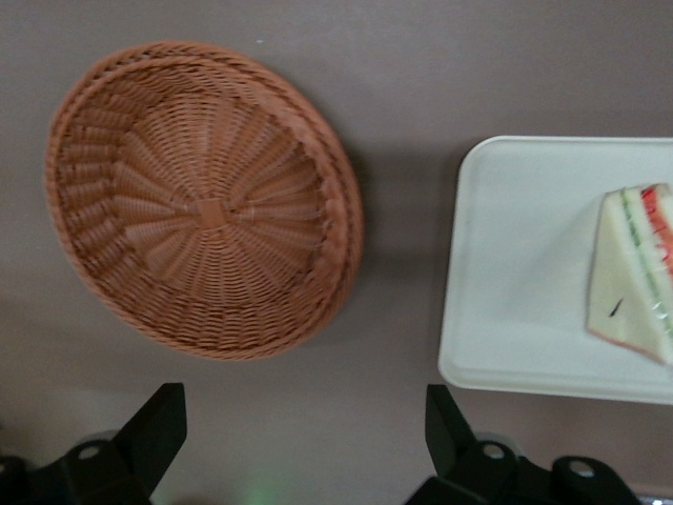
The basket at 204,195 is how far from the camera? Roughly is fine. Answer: The depth of the basket at 204,195 is 0.40m.
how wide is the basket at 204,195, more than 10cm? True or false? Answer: True.
